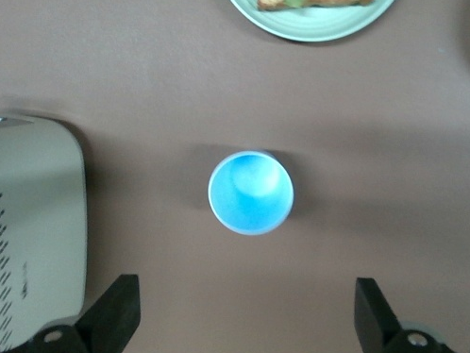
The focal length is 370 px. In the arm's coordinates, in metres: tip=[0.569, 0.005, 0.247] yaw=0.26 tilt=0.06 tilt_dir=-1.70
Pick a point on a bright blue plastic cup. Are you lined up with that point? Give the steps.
Bright blue plastic cup: pixel (250, 192)
Where the gripper would land: (266, 184)
Error right in the image ~ -0.019 m
Error up in the image ~ -0.009 m
Image right, in the arm's axes = (cos(yaw), sin(yaw)) = (cos(0.26), sin(0.26)) = (0.966, 0.257)
Image up, in the arm's axes = (-sin(yaw), cos(yaw)) = (-0.257, 0.966)
Move = error right * image right + error up * image up = -0.019 * (0.966, 0.257) + (-0.009) * (-0.257, 0.966) = (-0.016, -0.014) m
New position = tip + move = (0.569, 0.005) + (-0.016, -0.014) = (0.553, -0.009) m
Length of the move = sqrt((-0.016)**2 + (-0.014)**2) = 0.021 m
Lined up (within 0.02 m)? 0.021 >= 0.02, so no
